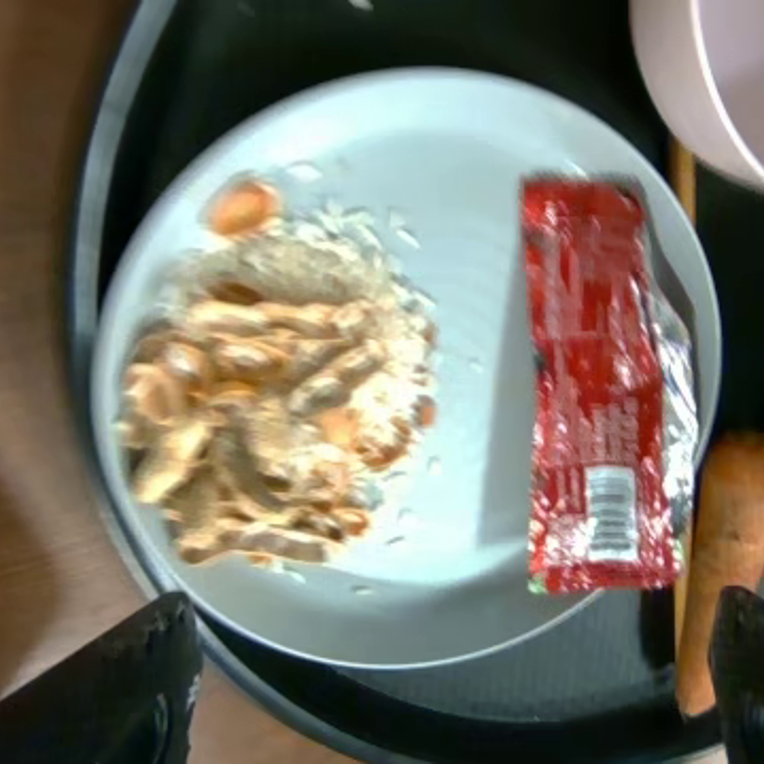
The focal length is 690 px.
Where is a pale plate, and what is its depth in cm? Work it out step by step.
Position in the image: (423, 139)
Endpoints: (216, 617), (581, 112)
Apparent size = sqrt((581 - 216)^2 + (617 - 112)^2) = 623 px
Physical size ≈ 18.3 cm
Depth = focal length * physical size / apparent size = 690 * 18.3 / 623 = 20.3 cm
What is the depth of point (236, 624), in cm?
21.3
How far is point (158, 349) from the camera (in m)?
0.185
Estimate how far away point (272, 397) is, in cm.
19.5
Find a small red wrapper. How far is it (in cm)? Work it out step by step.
Position in the image: (601, 540)
Endpoints: (597, 182), (605, 587)
Apparent size = sqrt((605 - 597)^2 + (587 - 182)^2) = 405 px
Physical size ≈ 13.5 cm
Depth = focal length * physical size / apparent size = 690 * 13.5 / 405 = 23.0 cm
